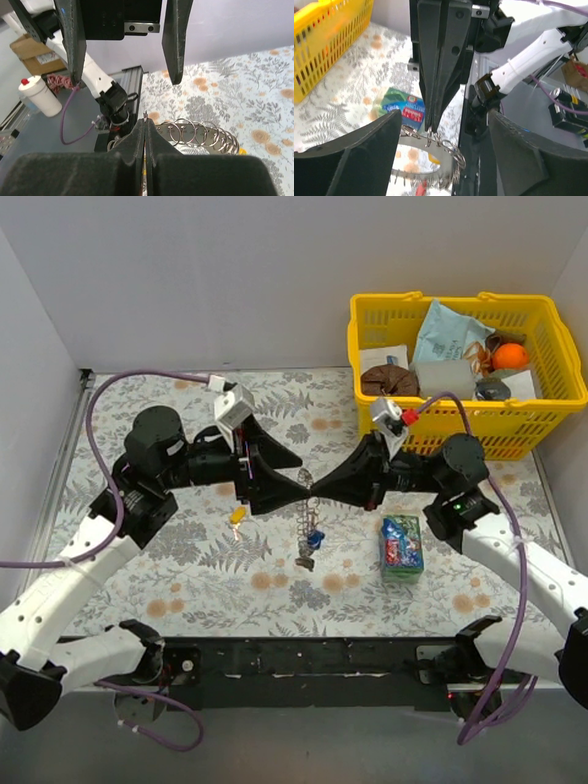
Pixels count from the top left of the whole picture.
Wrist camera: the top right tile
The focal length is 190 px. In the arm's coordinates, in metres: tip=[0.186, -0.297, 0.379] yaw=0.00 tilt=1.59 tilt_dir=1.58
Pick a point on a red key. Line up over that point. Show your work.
Red key: at (420, 191)
Going straight down, the gripper lands at: (426, 145)
Error right in the picture: about 0.058 m (as if seen from straight overhead; perspective puts the point's pixel left of the landing spot)
Error up in the picture: about 0.029 m (as if seen from straight overhead; perspective puts the point's pixel below the landing spot)
Picture right, in the arm's axes = (cos(yaw), sin(yaw)) = (cos(0.00), sin(0.00)) = (1.000, 0.000)
Picture up, in the arm's axes = (-sin(yaw), cos(yaw)) = (0.000, 1.000)
Move = error right * picture right + error up * picture up = 0.058 * (1.000, 0.000) + 0.029 * (0.000, 1.000) = (0.058, 0.029) m
New position = tip + move = (0.186, -0.297) + (0.058, 0.029) = (0.244, -0.268) m
Length of the move = sqrt(0.058^2 + 0.029^2) = 0.065 m
Lined up already (within 0.02 m)? 0.065 >= 0.02, so no
